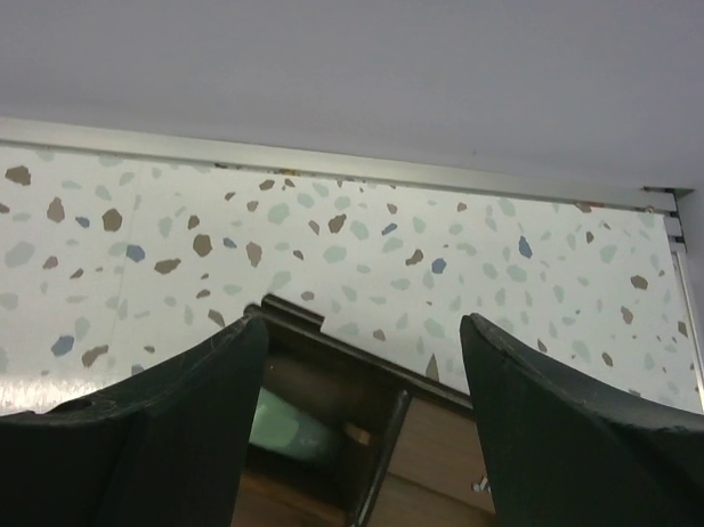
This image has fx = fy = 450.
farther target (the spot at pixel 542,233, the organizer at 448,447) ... the spot at pixel 542,233
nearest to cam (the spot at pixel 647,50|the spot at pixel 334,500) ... the spot at pixel 334,500
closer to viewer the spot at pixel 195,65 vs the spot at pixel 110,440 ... the spot at pixel 110,440
